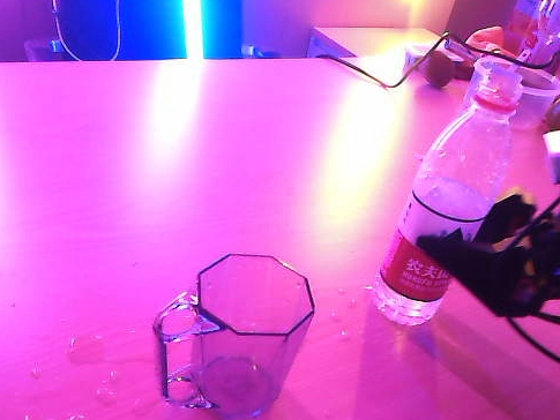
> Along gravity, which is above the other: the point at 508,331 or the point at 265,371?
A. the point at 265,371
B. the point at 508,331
A
